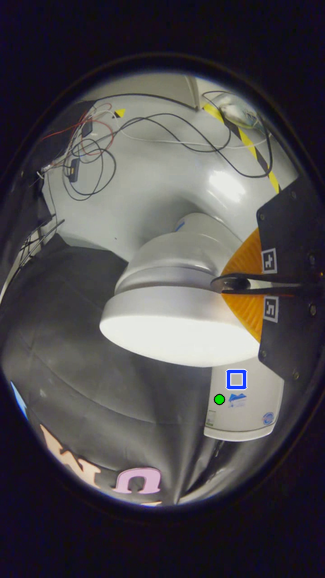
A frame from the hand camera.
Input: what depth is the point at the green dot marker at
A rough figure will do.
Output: 15 inches
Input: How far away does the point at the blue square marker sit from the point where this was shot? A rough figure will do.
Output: 15 inches
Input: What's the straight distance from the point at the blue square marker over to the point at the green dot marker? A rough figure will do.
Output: 4 inches
